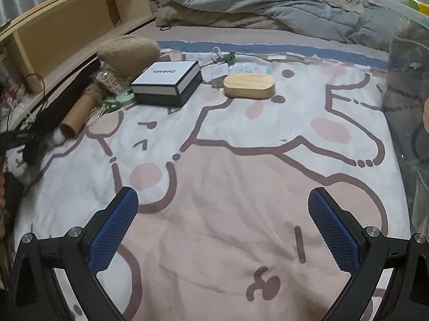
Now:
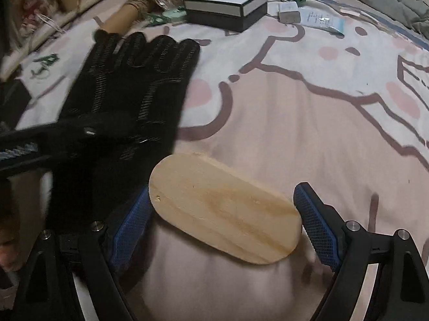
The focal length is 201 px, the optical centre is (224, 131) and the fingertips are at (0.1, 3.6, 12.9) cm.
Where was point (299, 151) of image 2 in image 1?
[231, 207]
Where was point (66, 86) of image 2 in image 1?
[48, 177]
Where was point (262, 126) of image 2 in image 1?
[200, 194]
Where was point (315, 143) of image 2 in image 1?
[242, 198]
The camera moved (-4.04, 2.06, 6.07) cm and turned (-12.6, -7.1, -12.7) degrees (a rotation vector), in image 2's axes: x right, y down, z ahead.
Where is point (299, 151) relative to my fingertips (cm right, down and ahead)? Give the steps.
Match in image 1: (231, 207)
Lens distortion: too large to triangulate
Depth by eye: about 14.8 cm
Right of the camera: about 5.8 cm
Down from the camera: about 1.5 cm
Offset = (right, down, depth) - fingertips = (5.8, 1.5, 14.8) - (0.1, 3.6, 12.9) = (5.7, -2.1, 1.9) cm
Would the fingertips close on that exact spot? no
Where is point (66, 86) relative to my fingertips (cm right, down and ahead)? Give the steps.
Match in image 1: (48, 177)
Lens distortion: too large to triangulate
Depth by eye: about 21.9 cm
Right of the camera: about -23.1 cm
Down from the camera: about -6.6 cm
Offset = (right, down, depth) - fingertips = (-23.1, -6.6, 21.9) - (0.1, 3.6, 12.9) = (-23.2, -10.2, 9.0) cm
Would the fingertips close on that exact spot? no
